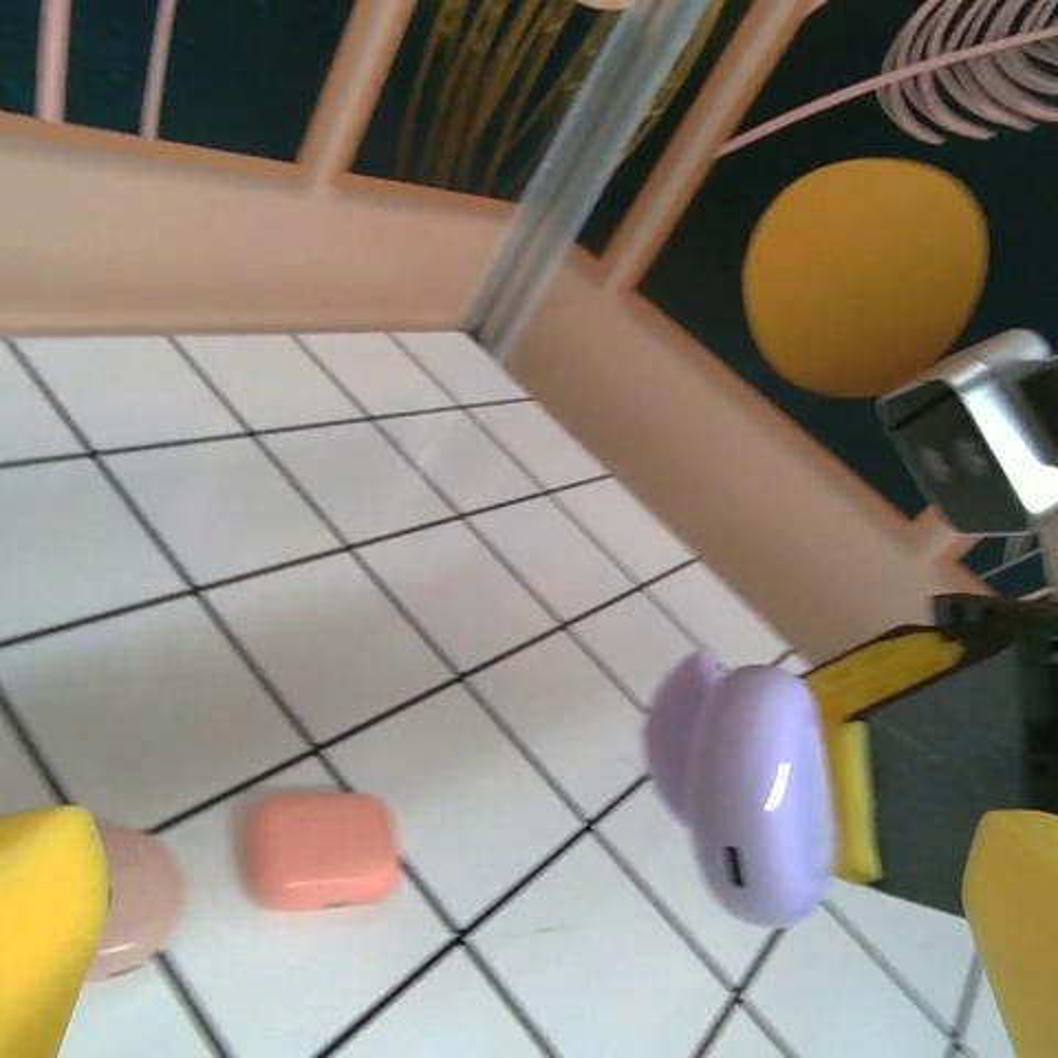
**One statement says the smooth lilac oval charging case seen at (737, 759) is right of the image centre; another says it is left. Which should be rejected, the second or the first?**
the second

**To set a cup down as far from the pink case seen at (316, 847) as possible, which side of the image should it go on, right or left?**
right

